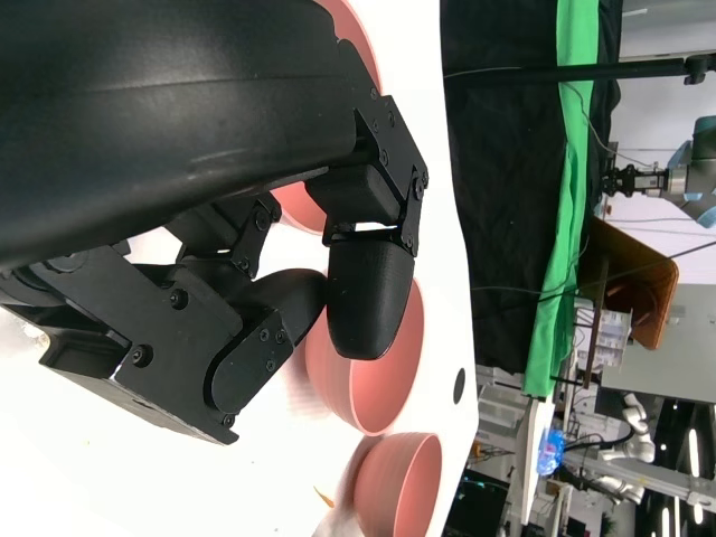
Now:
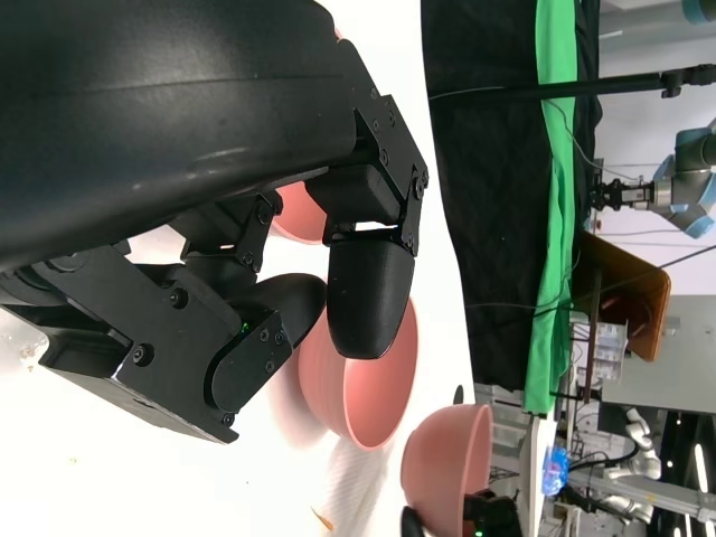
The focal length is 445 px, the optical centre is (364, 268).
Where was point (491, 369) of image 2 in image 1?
[493, 351]
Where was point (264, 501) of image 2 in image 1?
[269, 482]
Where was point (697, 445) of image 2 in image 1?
[691, 431]
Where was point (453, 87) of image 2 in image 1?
[470, 66]
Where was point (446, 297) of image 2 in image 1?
[453, 281]
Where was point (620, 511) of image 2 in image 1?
[611, 491]
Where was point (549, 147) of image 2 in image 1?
[564, 130]
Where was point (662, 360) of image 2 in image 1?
[665, 349]
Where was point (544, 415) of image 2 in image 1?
[543, 398]
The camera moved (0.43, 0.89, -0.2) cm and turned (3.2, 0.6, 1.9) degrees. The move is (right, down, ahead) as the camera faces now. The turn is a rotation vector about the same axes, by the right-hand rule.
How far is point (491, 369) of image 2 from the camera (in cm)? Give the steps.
Same point in image 1: (493, 351)
Lens distortion: small
Without the rotation = (493, 351) rotated by (-3.2, -0.6, -1.9) degrees = (493, 372)
Disparity in y = 372 - 369 = 3 px, too small to triangulate
Depth ~ 115.0 cm
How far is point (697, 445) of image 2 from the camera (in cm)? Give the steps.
Same point in image 1: (691, 431)
Lens distortion: small
Without the rotation = (691, 431) rotated by (-3.2, -0.6, -1.9) degrees = (697, 447)
Disparity in y = 447 - 445 = 2 px, too small to triangulate
Depth ~ 361.5 cm
